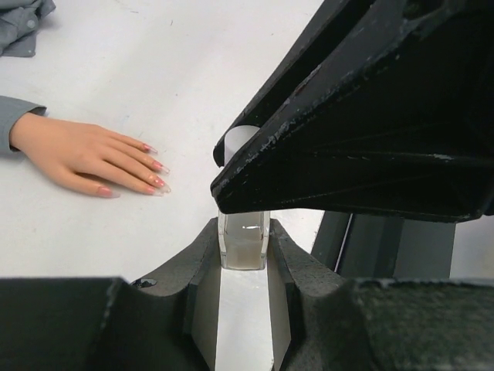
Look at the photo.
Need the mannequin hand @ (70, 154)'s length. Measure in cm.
18.3

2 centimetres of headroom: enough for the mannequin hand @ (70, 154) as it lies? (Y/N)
N

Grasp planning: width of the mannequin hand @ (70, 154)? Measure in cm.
8.6

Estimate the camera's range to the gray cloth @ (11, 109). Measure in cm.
35.4

